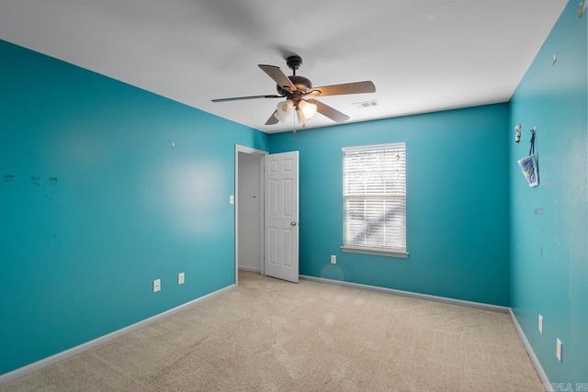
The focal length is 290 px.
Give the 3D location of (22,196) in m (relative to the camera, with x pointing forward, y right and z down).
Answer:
(2.15, -2.05, 0.01)

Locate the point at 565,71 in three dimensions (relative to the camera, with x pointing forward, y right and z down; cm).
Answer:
(168, 160, -74)

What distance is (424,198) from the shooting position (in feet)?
12.3

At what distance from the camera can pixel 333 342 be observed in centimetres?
262

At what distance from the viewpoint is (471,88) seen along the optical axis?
9.55 ft

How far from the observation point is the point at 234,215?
4.18 meters

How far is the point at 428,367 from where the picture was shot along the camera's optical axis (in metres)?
2.25

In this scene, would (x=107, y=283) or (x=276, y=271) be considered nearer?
(x=107, y=283)

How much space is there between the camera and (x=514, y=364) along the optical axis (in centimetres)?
228

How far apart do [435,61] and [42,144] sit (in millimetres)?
3227

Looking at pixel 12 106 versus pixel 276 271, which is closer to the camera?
pixel 12 106

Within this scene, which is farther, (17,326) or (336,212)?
(336,212)

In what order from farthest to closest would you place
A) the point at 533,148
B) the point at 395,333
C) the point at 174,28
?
the point at 395,333 → the point at 533,148 → the point at 174,28

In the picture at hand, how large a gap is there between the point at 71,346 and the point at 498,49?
4161 mm

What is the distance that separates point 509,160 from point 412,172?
104cm

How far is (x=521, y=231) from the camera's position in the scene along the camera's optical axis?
2.71 m

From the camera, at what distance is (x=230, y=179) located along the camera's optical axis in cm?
411

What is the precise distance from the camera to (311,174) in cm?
459

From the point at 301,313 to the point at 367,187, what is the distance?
1971 millimetres

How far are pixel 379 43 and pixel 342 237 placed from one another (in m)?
2.84

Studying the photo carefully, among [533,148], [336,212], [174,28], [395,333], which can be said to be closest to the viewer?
[174,28]

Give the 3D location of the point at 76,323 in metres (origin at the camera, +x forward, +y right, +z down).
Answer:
(2.43, -1.85, 1.09)

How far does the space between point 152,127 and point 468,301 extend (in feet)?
13.8
